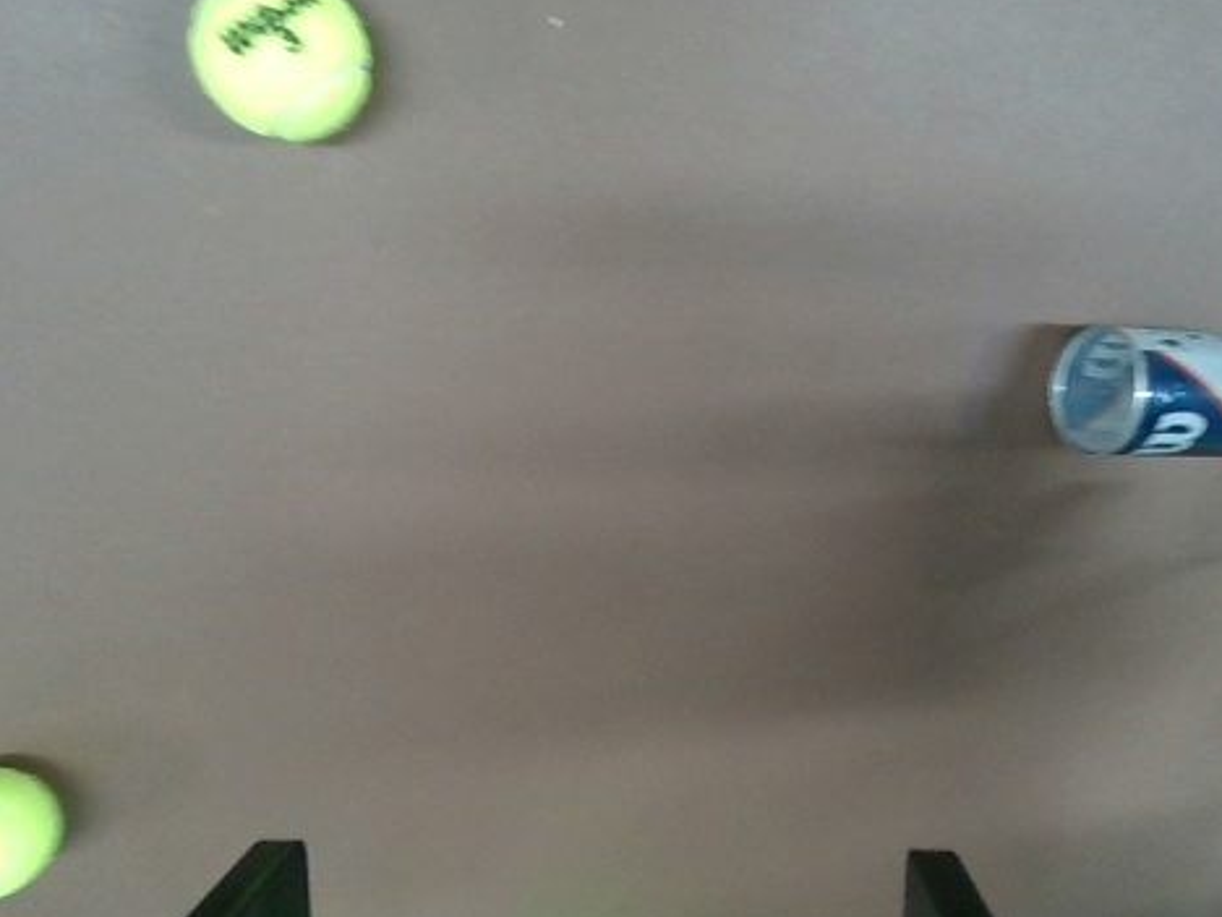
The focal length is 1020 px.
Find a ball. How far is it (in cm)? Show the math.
Position in the image: (278, 43)
Opposite edges: (189, 50), (369, 50)
Size in pixels = 369 - 189 = 180 px
Real size: about 7.0 cm
Distance from the camera = focal length * real size / size in pixels = 1020 * 7.0 / 180 = 39.7 cm
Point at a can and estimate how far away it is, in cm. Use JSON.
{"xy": [1129, 393], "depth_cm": 54.5}
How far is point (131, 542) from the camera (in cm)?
51.4
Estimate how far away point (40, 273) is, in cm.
45.8
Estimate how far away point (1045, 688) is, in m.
0.70
